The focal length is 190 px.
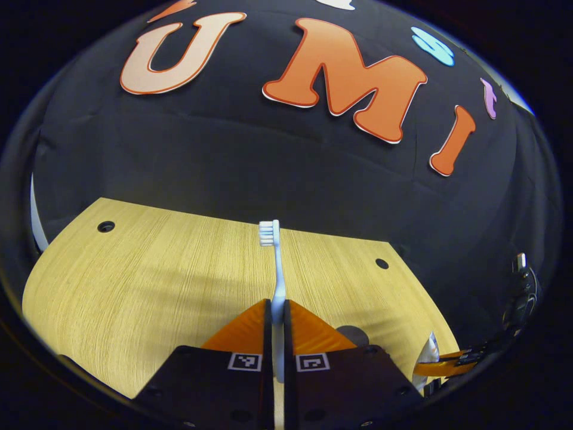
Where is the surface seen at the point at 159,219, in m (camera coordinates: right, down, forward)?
(-0.348, 0.012, 0.439)

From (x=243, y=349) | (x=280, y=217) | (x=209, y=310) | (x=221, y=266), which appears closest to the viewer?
(x=243, y=349)

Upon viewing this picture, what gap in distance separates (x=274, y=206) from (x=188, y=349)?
0.487 meters

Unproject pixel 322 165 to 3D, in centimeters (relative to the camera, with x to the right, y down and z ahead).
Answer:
(9.1, -14.2, 46.5)

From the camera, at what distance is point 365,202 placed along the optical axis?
565 mm

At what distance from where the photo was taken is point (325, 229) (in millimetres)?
625

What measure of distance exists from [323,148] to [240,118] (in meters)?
0.211

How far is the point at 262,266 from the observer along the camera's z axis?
431mm

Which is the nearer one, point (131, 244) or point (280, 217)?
point (131, 244)

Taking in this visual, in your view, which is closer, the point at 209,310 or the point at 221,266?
the point at 209,310

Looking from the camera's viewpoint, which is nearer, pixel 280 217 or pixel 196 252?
pixel 196 252

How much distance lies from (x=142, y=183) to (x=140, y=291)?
33.6 cm

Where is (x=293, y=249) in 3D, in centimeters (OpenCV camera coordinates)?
(2.0, 10.8, 52.0)

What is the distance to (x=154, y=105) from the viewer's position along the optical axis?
0.933 ft

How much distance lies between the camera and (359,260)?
0.561 m

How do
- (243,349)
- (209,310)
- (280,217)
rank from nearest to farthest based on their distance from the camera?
(243,349)
(209,310)
(280,217)

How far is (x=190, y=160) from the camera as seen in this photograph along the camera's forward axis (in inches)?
15.90

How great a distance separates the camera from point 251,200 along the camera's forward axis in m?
0.511

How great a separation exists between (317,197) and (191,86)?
0.460 m

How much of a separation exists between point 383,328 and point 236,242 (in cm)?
45.4

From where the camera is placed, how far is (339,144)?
42.8 centimetres

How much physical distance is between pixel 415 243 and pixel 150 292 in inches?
40.58

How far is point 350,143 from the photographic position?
428 millimetres
